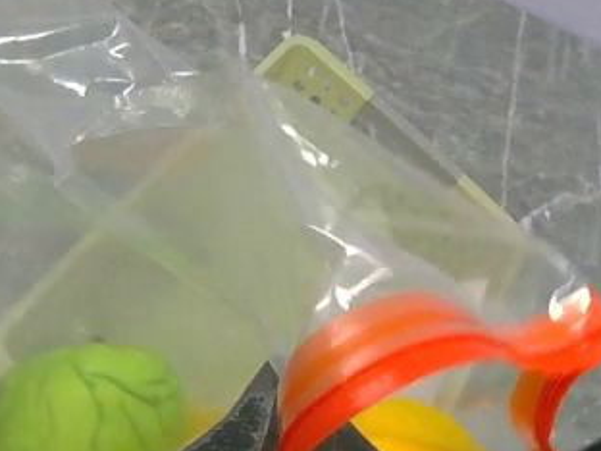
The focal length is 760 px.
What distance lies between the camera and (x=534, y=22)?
80.2cm

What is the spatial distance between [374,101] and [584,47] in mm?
439

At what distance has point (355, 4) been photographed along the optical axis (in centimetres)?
67.2

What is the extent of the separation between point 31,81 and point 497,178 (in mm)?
393

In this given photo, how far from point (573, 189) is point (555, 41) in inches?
7.47

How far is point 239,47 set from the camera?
1.907 feet

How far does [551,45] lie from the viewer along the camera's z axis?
2.618ft

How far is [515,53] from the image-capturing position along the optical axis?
0.76 meters

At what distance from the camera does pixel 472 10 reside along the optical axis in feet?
2.48

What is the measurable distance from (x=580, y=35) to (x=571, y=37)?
0.02m

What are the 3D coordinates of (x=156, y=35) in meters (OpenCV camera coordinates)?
(-0.100, -0.133, 0.548)

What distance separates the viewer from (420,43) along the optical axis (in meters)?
0.69

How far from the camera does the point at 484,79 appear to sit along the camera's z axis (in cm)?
71.3

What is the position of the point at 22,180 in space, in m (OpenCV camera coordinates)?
(-0.145, -0.023, 0.402)

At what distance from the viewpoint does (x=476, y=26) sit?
2.452 ft

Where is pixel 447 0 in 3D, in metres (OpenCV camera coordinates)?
(0.143, -0.216, 0.742)

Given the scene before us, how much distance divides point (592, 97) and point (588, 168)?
103 mm
